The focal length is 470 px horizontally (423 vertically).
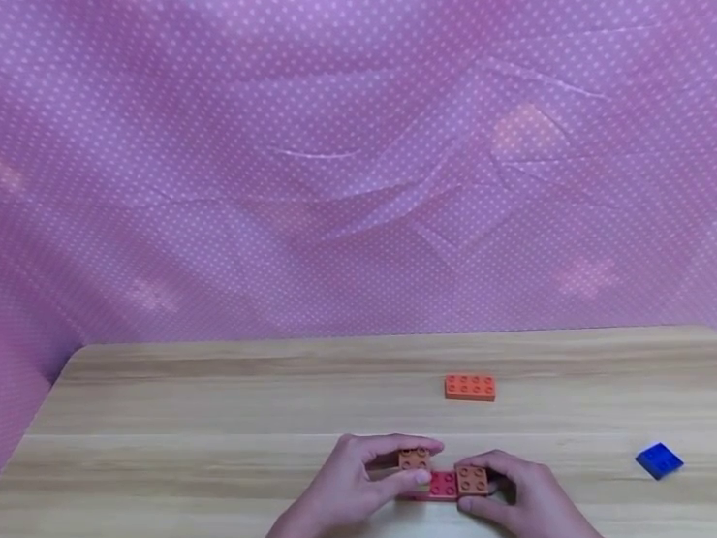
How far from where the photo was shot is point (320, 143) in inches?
19.51

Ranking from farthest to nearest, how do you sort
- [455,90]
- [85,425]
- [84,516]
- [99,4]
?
[85,425]
[84,516]
[455,90]
[99,4]

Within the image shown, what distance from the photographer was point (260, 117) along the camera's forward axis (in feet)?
1.544

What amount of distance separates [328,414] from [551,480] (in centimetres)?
28.4

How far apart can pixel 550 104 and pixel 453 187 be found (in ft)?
0.436

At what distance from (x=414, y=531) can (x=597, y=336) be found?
41.2cm

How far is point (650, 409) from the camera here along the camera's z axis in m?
0.601

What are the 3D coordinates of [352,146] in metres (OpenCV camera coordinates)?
(-0.007, -0.144, 0.505)

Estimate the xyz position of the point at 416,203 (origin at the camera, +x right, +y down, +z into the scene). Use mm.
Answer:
(68, -86, 562)

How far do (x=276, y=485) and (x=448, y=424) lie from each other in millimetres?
233

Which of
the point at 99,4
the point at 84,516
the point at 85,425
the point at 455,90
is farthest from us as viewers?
the point at 85,425

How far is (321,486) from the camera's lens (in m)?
0.451

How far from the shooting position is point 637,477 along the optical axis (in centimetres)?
53.4

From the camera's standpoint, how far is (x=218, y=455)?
1.925 ft

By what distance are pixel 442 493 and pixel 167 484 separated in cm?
34.2

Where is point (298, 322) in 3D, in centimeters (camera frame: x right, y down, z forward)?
(-9.4, 9.3, 72.3)

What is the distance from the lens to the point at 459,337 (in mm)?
726

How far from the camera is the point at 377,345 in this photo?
720 millimetres

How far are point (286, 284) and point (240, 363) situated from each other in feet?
0.552

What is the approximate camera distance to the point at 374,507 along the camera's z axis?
17.30 inches

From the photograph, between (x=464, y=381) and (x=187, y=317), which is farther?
(x=187, y=317)

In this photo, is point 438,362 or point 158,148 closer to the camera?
point 158,148

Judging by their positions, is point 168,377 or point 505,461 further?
point 168,377
